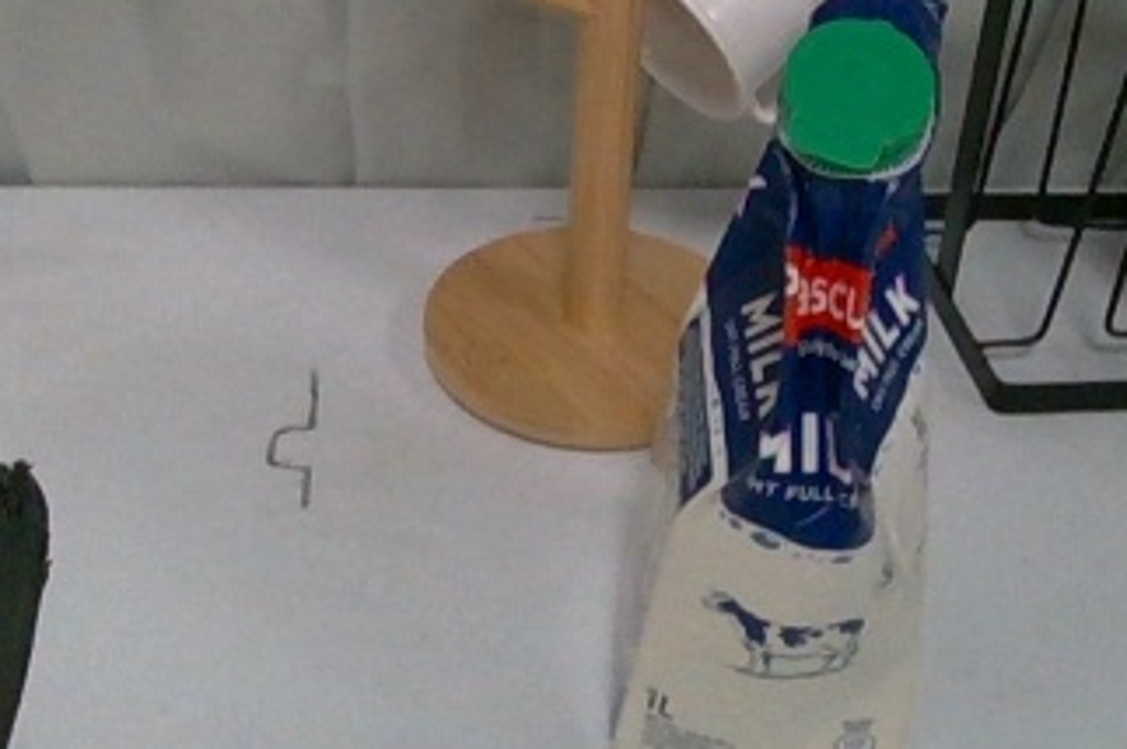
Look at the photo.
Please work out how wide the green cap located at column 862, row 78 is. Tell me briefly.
It's about 0.030 m across.
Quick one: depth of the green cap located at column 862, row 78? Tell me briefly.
Its depth is about 0.277 m.
